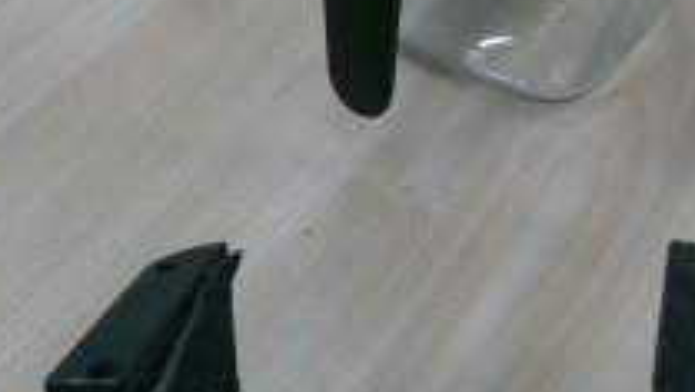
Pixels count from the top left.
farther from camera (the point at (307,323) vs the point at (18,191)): the point at (18,191)
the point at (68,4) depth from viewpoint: 218 mm
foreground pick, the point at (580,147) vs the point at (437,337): the point at (437,337)
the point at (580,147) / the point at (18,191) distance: 134 mm
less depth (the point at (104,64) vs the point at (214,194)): the point at (214,194)
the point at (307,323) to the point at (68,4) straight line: 130 mm
